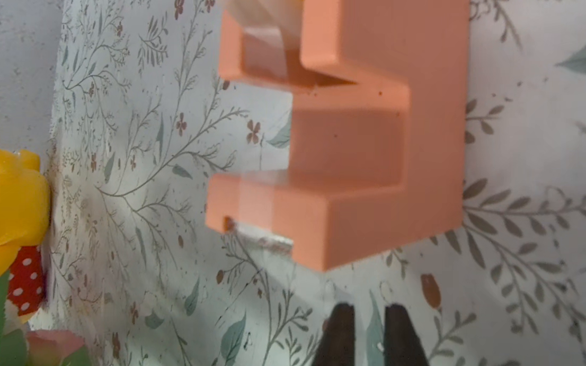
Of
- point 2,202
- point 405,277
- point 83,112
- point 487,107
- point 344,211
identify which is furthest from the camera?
point 2,202

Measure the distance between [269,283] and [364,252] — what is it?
4.39 inches

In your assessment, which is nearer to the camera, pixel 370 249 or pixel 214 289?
pixel 370 249

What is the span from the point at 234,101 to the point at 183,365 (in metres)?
0.149

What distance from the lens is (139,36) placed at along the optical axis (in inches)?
12.48

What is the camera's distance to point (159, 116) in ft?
0.921

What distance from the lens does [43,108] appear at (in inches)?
24.77

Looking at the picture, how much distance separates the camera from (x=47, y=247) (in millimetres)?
548

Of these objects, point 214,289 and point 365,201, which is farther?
point 214,289

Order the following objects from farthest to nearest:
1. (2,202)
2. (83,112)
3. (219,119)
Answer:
(2,202) > (83,112) > (219,119)

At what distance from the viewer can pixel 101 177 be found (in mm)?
383

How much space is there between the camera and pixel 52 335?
35.6cm

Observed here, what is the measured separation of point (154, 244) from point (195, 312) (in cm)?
6.9

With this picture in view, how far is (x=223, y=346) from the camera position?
209 mm

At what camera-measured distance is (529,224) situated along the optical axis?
8.5 cm

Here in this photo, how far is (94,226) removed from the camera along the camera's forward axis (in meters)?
0.395

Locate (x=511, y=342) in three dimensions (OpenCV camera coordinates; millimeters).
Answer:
(59, 40, 92)

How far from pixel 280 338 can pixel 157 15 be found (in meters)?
0.239

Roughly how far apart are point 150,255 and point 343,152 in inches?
9.01

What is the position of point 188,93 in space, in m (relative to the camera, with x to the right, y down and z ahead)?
(-0.064, -0.055, 0.244)

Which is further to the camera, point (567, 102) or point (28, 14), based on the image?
point (28, 14)

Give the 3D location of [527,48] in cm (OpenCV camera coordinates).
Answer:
(6.4, -3.3, 8.2)
